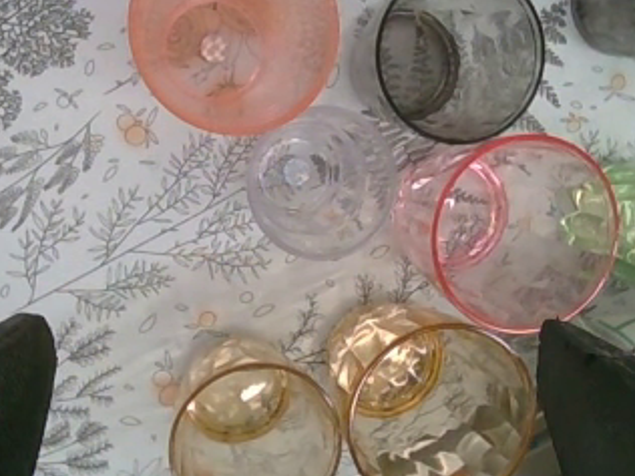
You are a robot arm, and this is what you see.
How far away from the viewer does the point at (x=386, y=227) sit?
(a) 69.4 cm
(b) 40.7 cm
b
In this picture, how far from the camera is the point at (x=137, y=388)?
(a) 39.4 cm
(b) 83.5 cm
a
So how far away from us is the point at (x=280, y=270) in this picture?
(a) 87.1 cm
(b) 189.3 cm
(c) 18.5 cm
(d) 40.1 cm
d
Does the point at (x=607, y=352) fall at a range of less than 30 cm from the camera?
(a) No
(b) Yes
b
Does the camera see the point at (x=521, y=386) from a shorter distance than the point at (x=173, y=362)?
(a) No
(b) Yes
b
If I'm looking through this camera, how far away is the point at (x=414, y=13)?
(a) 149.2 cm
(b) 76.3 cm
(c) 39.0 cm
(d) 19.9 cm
c
